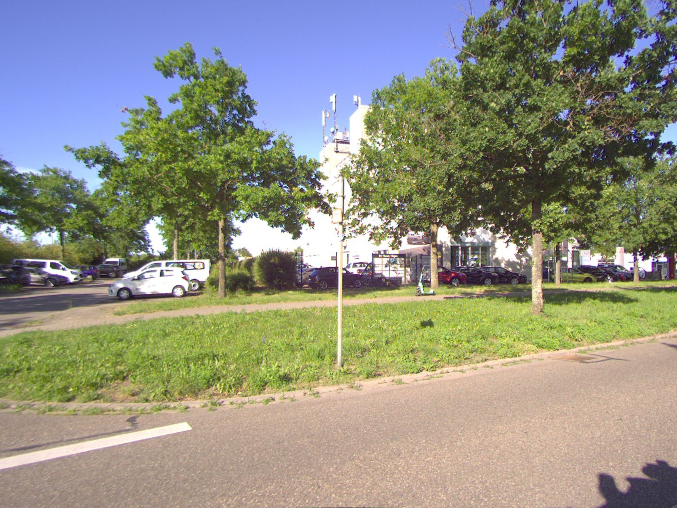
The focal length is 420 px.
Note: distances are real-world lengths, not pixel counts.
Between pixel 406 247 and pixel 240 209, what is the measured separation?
2175 centimetres

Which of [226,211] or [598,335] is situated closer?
[598,335]

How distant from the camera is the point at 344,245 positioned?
157 feet

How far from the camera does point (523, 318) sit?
10.3 metres

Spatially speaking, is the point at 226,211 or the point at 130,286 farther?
the point at 130,286

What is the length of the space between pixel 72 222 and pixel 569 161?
40975 millimetres

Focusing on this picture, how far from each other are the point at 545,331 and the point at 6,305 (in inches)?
740

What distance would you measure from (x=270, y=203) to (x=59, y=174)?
114 ft

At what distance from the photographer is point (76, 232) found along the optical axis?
42.8m

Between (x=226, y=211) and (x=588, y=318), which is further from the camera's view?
(x=226, y=211)

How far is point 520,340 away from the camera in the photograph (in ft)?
26.2

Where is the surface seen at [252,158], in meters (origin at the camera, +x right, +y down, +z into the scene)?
(-2.92, -3.12, 14.22)

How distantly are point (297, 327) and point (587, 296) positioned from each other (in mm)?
14296

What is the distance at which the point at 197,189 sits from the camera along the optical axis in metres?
16.7

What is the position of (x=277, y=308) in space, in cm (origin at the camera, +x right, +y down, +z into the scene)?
(-175, 151, 1203)

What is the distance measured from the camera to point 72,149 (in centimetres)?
1414

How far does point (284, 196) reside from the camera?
15.1m

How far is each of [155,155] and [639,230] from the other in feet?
117

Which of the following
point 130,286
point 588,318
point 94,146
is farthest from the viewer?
point 130,286

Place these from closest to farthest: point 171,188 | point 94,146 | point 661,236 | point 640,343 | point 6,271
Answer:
point 640,343 → point 94,146 → point 171,188 → point 6,271 → point 661,236

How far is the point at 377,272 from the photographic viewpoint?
25.2 m

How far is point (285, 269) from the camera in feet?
71.4

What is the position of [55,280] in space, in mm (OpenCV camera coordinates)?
(-21689, 1983, 32586)
